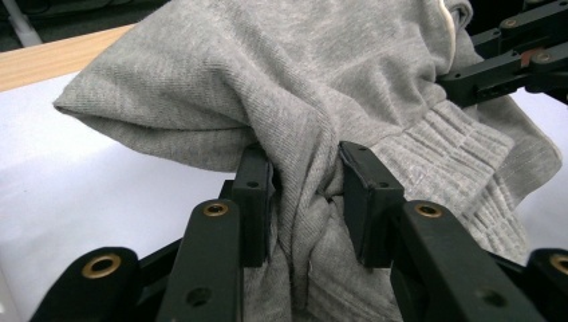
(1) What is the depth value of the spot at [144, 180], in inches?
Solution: Depth: 9.2 in.
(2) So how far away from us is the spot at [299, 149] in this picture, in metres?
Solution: Depth: 0.094 m.
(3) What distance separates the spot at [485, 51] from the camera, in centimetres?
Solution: Depth: 17.3 cm.
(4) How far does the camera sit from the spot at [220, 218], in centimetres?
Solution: It's roughly 6.9 cm from the lens.
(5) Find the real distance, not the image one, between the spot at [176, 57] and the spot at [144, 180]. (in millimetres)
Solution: That's roughly 171 mm.
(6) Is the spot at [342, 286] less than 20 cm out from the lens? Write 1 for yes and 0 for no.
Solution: 1
